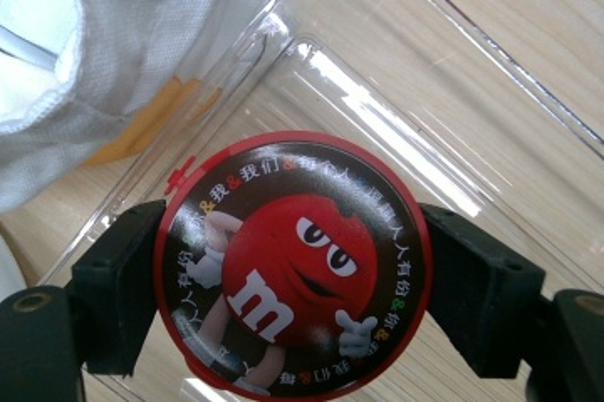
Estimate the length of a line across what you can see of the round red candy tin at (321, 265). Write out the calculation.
Real size: about 5.3 cm
Endpoints: (155, 265), (430, 265)
Size in the image = 430 - 155 = 275 px
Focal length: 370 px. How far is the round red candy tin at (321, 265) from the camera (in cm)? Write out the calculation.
Depth = focal length * real size / size in the image = 370 * 5.3 / 275 = 7.1 cm
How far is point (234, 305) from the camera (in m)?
0.069
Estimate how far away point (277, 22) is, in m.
0.180
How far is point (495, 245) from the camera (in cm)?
6.9
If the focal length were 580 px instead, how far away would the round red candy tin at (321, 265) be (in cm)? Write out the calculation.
Depth = focal length * real size / size in the image = 580 * 5.3 / 275 = 11.2 cm
